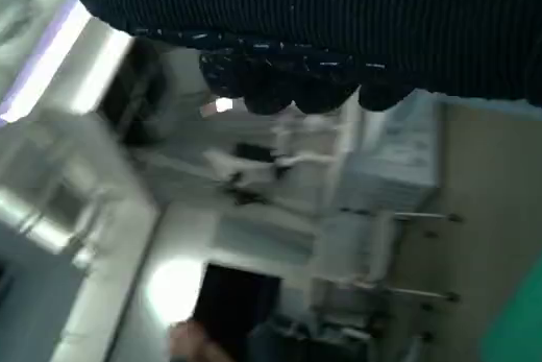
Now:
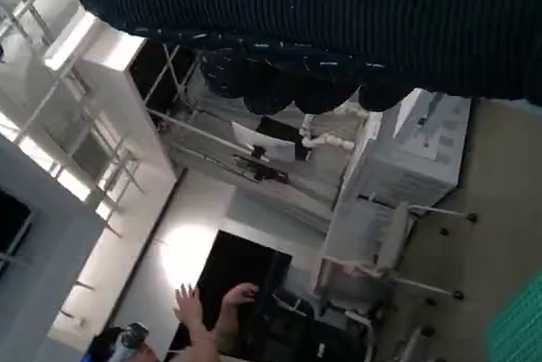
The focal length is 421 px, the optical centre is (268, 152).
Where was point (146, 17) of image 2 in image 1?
on the gripper
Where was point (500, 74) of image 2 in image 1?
on the gripper
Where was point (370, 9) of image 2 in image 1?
on the gripper
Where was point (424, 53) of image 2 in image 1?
on the gripper
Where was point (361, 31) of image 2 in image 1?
on the gripper
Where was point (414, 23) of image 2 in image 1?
on the gripper
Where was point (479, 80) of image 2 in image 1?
on the gripper
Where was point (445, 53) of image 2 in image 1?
on the gripper
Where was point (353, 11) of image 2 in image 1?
on the gripper
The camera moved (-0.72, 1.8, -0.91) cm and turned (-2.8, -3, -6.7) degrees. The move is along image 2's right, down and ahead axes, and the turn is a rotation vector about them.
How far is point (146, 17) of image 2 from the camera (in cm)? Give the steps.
In image 1: it moves with the camera, so can't triangulate
Depth ≈ 8.1 cm
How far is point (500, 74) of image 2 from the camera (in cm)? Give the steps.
In image 1: it moves with the camera, so can't triangulate
Depth ≈ 6.5 cm
